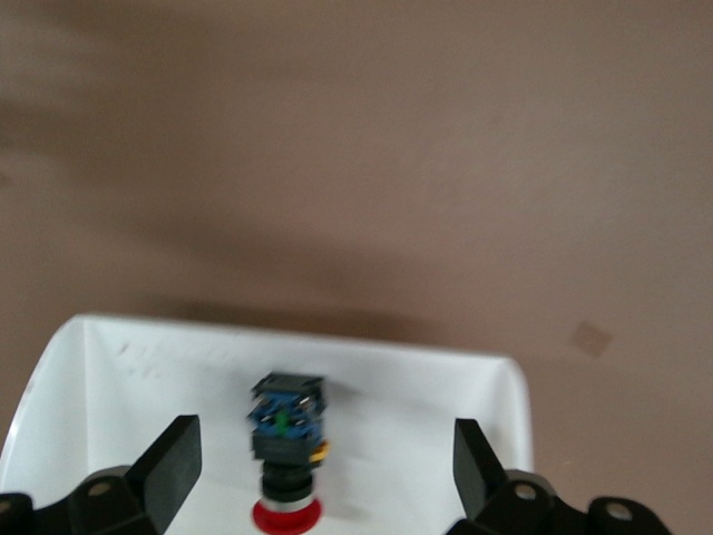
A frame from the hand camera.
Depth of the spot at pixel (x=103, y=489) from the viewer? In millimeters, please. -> 104
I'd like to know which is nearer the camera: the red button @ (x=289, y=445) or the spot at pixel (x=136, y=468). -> spot at pixel (x=136, y=468)
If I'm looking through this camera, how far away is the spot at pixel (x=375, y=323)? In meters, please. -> 0.389
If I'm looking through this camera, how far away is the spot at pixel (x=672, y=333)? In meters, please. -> 0.358
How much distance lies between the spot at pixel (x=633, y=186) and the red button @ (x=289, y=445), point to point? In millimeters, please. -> 326
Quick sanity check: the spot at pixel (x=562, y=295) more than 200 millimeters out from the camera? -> yes
